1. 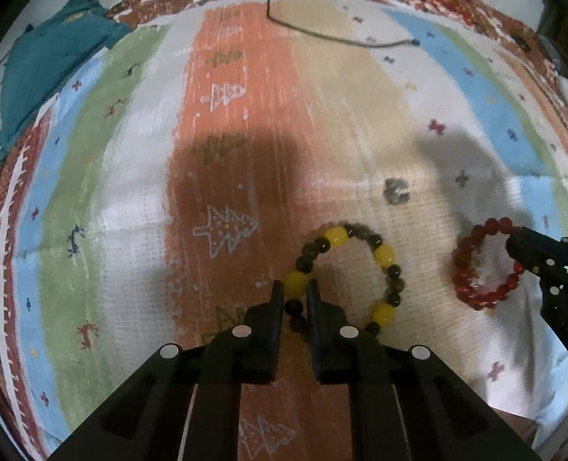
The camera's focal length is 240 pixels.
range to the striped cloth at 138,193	15.4 centimetres
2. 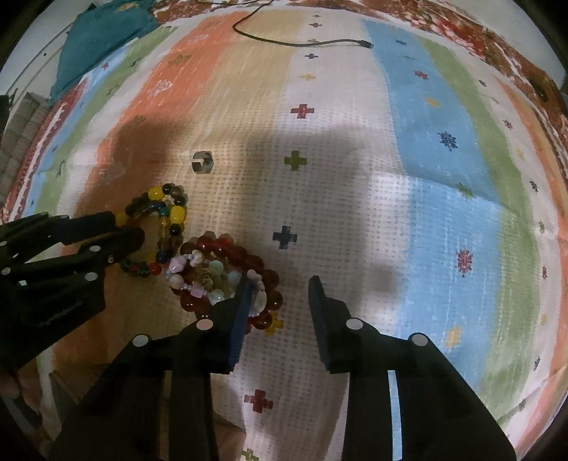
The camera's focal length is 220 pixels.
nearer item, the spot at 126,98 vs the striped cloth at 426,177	the striped cloth at 426,177
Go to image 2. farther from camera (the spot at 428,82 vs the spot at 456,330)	the spot at 428,82
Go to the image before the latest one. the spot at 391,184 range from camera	15.5 centimetres
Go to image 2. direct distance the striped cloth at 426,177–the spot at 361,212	6.8 centimetres
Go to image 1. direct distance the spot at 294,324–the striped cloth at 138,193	14.7 centimetres
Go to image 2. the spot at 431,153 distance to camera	14.9 centimetres
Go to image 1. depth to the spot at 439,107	17.8 centimetres
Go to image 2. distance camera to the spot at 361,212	14.0 centimetres
